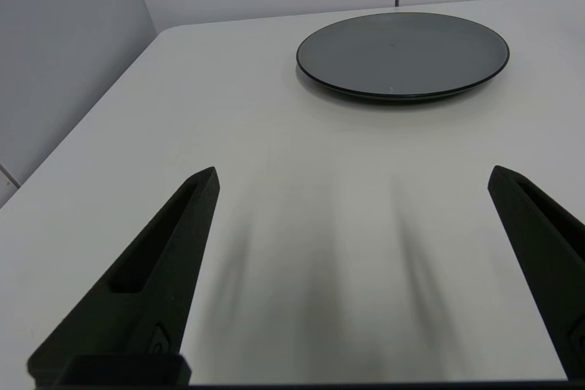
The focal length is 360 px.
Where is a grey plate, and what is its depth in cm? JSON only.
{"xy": [394, 56], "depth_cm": 41.2}
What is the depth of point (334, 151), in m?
0.300
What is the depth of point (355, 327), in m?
0.187
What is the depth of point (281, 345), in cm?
18.3
